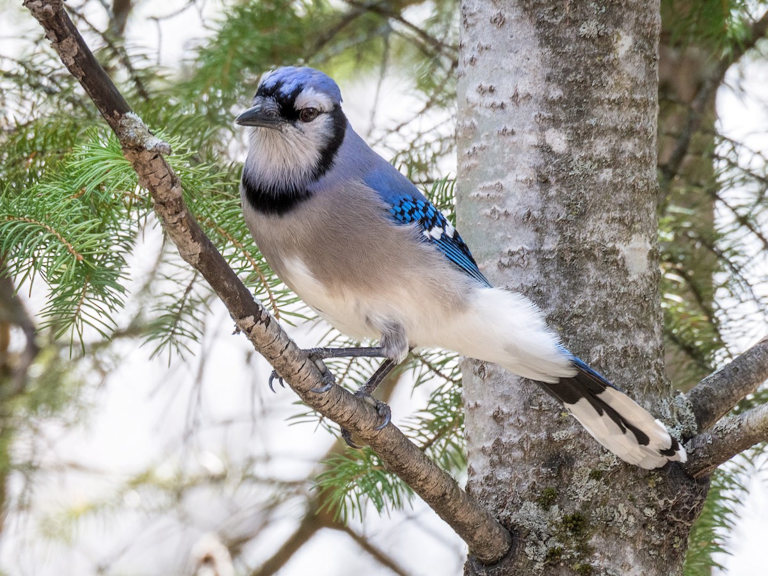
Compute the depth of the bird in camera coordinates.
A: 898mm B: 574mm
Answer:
B
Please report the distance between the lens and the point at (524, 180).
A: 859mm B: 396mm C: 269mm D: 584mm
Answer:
D
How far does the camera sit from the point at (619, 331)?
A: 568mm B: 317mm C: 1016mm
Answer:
A
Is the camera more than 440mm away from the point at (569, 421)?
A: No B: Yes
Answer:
B
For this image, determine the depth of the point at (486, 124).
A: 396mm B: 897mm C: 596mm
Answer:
C
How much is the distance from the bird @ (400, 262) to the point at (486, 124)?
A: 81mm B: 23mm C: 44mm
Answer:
A
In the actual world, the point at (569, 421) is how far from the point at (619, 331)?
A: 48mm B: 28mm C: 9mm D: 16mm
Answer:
A
